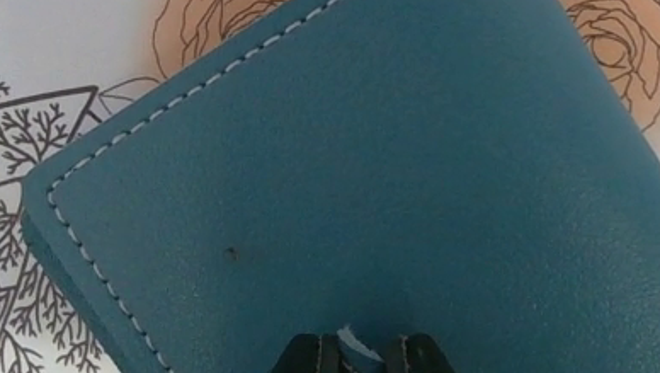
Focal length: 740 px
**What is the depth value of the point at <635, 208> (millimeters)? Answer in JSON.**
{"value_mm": 91}

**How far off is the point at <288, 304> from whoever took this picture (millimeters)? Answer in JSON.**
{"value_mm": 98}

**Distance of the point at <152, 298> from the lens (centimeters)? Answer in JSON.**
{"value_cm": 10.0}

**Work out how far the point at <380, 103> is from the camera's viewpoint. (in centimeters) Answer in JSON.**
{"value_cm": 9.2}

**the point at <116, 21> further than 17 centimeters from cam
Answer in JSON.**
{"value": false}

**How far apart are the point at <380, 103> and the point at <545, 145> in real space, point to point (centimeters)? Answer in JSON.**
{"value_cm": 2.1}

